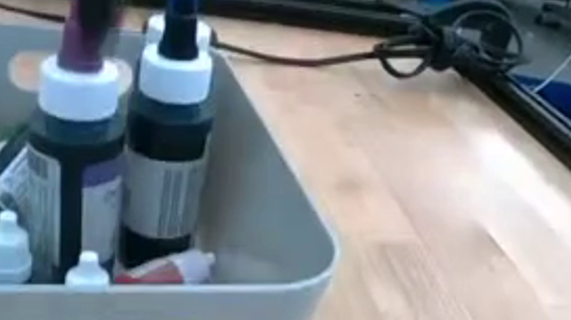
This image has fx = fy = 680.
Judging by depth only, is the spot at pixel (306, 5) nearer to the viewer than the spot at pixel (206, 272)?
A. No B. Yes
A
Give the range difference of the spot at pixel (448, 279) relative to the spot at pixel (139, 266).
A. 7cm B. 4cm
A
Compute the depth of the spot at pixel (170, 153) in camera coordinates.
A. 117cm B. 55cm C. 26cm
C
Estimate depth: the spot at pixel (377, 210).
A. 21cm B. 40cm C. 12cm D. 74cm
B
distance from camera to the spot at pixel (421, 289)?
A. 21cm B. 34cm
B
